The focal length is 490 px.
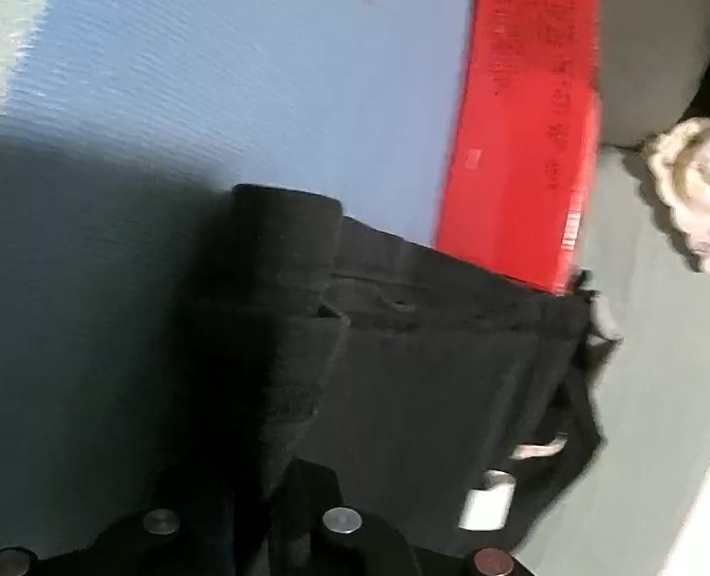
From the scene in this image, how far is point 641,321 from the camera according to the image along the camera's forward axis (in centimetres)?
55.7

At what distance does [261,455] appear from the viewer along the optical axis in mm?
95

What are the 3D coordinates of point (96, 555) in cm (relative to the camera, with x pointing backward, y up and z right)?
(-6.2, -4.4, -3.9)

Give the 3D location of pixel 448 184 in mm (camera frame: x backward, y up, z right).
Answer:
(-255, 55, 52)

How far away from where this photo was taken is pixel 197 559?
7.0cm

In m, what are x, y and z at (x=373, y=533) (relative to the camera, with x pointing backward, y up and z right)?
(-0.078, -0.043, 0.005)

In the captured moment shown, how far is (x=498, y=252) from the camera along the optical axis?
243 millimetres

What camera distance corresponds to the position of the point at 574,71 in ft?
0.775

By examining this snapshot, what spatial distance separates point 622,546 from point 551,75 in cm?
61.6

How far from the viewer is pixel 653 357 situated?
0.549 m

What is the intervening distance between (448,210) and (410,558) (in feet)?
0.667

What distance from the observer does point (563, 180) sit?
0.236 m

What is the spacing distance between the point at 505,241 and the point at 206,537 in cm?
20.9

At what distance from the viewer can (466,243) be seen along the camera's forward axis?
24.8 centimetres

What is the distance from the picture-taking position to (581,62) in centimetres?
23.5

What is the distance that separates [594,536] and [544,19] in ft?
2.021

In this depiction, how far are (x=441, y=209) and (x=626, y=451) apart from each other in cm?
50.5
